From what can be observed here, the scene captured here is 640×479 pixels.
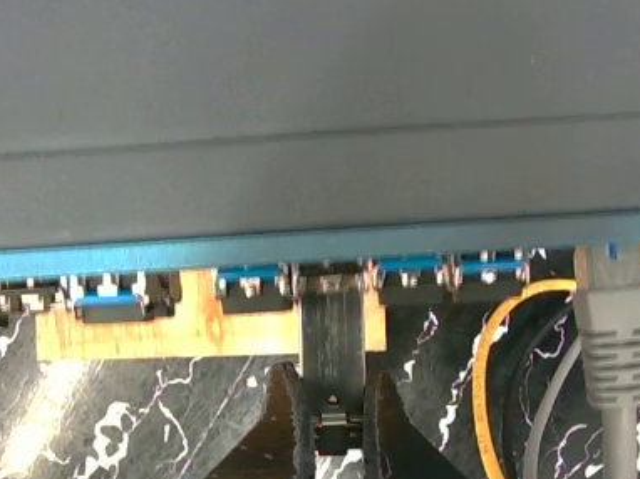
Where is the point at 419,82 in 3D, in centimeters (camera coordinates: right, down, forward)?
(1.7, -2.6, 11.0)

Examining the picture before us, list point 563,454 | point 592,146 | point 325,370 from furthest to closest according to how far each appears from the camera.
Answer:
point 563,454 → point 325,370 → point 592,146

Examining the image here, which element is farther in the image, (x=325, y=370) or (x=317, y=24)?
(x=325, y=370)

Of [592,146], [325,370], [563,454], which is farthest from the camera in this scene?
[563,454]

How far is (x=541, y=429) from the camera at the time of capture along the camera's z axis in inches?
15.20

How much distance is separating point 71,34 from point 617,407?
11.8 centimetres

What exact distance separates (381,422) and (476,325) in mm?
332

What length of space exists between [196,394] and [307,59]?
349mm

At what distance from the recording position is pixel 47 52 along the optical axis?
0.376 ft

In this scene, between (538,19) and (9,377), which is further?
(9,377)

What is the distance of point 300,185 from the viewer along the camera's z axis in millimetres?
111

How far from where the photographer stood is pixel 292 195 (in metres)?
0.111

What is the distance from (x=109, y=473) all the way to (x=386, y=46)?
392mm

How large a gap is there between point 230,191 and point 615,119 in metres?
0.065

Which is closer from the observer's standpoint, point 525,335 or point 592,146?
point 592,146

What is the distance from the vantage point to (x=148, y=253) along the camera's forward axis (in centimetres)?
11.2

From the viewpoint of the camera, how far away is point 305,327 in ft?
0.440

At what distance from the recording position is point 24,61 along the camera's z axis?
0.115m

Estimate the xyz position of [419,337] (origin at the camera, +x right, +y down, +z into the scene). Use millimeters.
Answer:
(65, 64, 424)

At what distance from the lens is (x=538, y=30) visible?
110 mm

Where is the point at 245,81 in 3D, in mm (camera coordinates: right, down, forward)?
(-12, -26, 112)

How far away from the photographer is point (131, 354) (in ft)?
1.371
